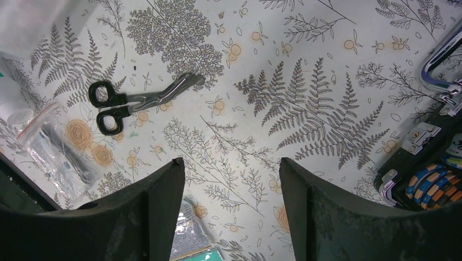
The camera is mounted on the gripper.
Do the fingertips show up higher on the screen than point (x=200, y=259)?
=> yes
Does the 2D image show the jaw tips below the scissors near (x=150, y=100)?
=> yes
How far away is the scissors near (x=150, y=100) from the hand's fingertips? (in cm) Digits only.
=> 16.0
